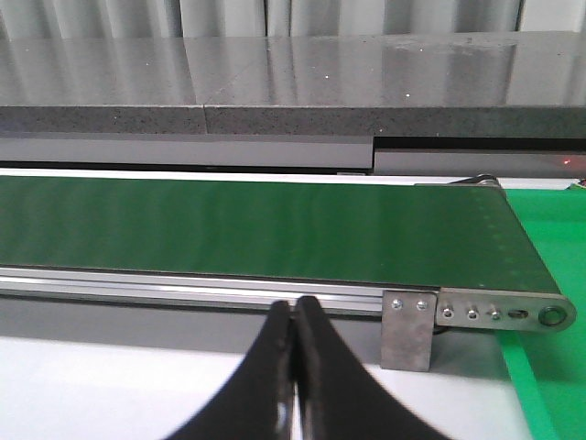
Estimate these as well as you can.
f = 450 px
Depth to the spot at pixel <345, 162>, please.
60.9 centimeters.
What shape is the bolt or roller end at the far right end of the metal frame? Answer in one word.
Round
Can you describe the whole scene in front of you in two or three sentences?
A long dark green surface with a silver metal frame runs across the view, with a brighter green surface at the right. Behind it is a grey stone-like ledge with pale panels above it, and a white surface lies in front. A dark, blurry pointed shape rises from the bottom edge of the view.
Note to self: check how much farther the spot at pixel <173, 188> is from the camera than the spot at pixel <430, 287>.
14.1 centimeters.
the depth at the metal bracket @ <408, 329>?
29.9 centimeters.
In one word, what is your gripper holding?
Nothing
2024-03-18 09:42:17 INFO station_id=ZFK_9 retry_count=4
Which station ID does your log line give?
The station ID in the log line is ZFK_9.
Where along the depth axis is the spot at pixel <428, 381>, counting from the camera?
30.8 centimeters.
